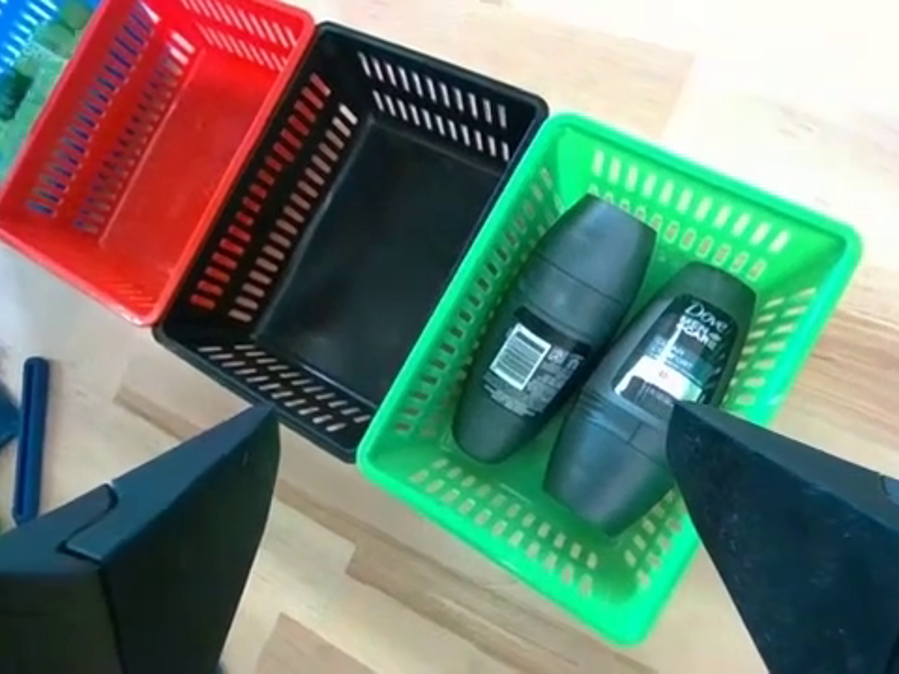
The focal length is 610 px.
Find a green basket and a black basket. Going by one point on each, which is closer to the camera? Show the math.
Green basket: at (723, 225), depth ≈ 22.3 cm
Black basket: at (390, 146), depth ≈ 29.8 cm
Compare the depths: 22.3 < 29.8
Closer: green basket
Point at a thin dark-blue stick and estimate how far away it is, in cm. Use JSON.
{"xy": [36, 373], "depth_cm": 33.0}
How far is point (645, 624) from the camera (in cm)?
18.9
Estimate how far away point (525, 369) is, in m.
0.234
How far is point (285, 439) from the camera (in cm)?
29.3
